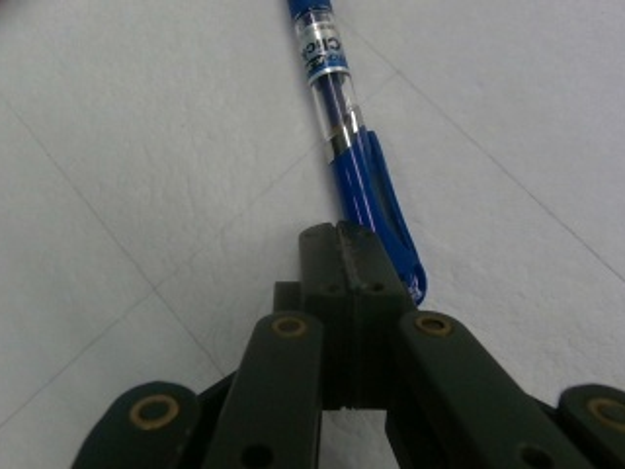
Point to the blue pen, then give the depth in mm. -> (342, 118), 117 millimeters
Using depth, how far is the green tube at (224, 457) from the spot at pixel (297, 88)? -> can't see any green tube
